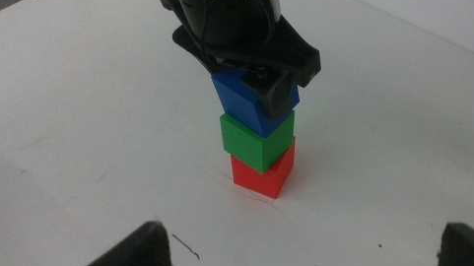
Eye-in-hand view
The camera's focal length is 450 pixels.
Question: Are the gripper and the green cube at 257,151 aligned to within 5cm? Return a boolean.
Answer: false

